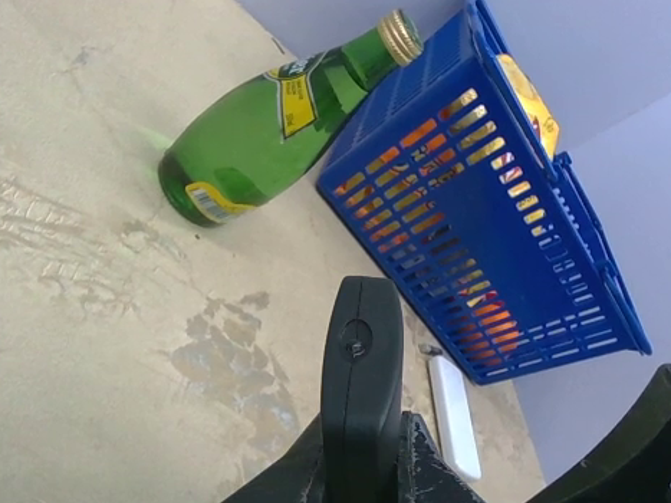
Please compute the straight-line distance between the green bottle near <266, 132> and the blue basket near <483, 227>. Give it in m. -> 0.276 meters.
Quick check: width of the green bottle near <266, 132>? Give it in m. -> 0.055 meters.
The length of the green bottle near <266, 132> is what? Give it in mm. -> 186 millimeters.
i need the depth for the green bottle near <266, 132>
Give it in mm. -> 330 millimeters.
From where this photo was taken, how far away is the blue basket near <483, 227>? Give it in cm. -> 55.3 centimeters.
